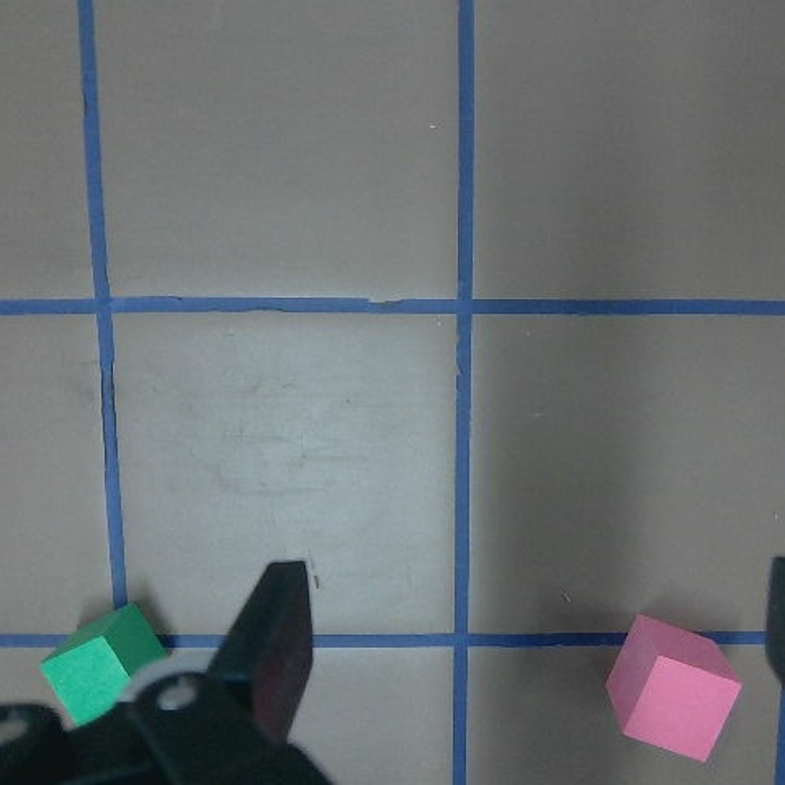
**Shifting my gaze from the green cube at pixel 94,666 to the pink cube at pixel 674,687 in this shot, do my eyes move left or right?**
right

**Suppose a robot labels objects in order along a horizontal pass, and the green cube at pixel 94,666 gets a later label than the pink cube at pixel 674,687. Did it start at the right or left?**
right

